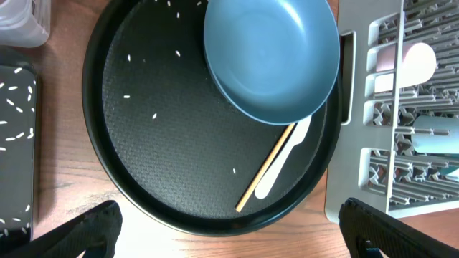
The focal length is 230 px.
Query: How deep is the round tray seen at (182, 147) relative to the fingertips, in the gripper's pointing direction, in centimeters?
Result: 17.9 cm.
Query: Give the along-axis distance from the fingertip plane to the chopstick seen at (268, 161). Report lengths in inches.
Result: 8.4 in.
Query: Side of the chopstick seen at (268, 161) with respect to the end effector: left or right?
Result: Right.
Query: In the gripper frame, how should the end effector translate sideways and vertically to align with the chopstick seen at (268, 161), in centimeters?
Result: Right by 5.5 cm and down by 11.9 cm.
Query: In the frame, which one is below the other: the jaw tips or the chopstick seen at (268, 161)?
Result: The jaw tips.
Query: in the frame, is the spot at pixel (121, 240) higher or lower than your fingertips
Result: Lower.
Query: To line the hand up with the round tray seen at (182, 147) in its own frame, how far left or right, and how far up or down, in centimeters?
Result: Left by 6.0 cm and down by 7.6 cm.
